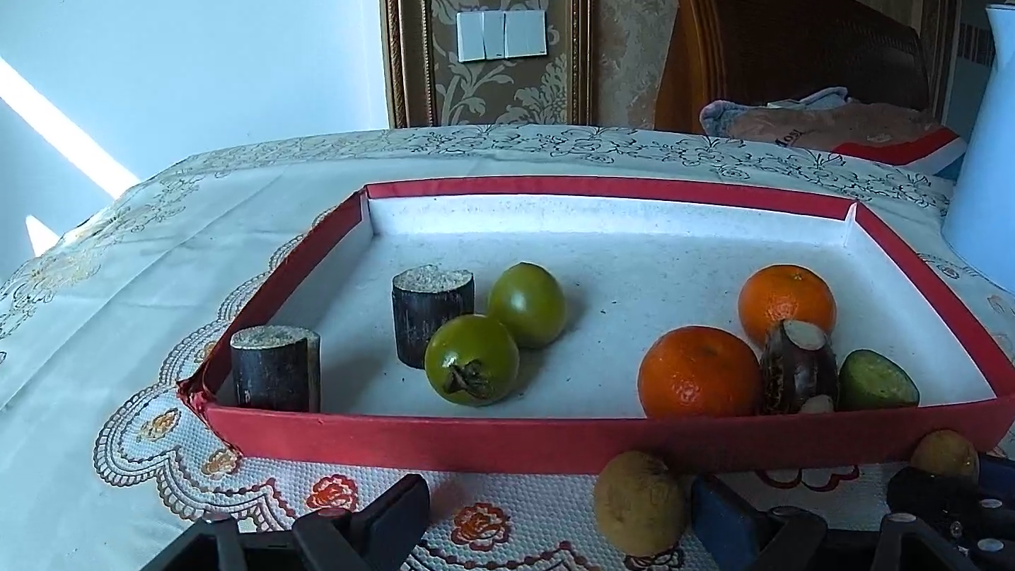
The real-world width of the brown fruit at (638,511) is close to 2.9 centimetres.
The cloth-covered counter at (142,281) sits 28.4 centimetres from the camera.
